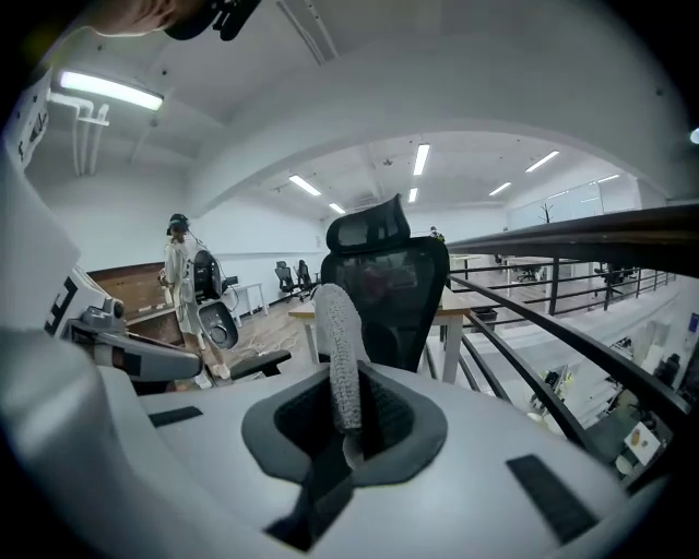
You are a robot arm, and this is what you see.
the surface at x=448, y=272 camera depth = 35.0 cm.
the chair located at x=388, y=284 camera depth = 47.0 cm.
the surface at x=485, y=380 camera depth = 70.8 cm.
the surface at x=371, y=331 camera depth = 49.3 cm.
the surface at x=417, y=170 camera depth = 315.3 cm.
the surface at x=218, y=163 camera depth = 164.4 cm.
